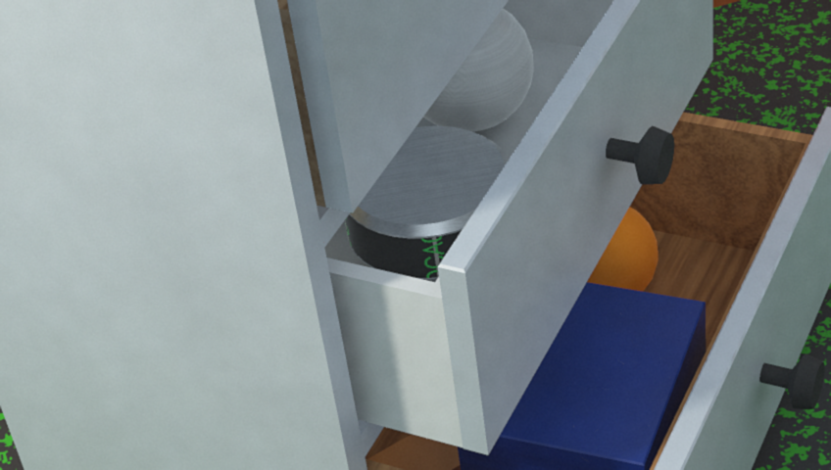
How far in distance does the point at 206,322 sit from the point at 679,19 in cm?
30.0

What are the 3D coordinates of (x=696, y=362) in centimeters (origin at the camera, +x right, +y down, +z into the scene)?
(13.9, 6.3, 88.2)

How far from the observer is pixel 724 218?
1.029 meters

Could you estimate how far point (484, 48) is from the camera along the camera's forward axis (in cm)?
89.8

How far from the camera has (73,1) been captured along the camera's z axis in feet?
2.195

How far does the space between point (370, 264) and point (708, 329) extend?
22.6cm

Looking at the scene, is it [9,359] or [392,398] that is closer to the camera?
[392,398]

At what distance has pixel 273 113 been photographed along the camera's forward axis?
2.166 feet

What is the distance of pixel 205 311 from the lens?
2.482ft

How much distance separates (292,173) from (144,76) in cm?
6.7

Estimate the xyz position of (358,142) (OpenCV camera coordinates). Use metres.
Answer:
(-0.022, -0.036, 0.700)

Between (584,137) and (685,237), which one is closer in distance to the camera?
(584,137)

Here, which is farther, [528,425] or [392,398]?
[528,425]

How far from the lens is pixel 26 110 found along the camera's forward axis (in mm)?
722

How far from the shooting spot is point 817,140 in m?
0.938

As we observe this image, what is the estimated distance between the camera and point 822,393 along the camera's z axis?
3.171 feet

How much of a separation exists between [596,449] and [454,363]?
0.108 meters

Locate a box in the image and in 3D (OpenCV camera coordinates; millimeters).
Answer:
(604, 386), at (89, 71, 843)
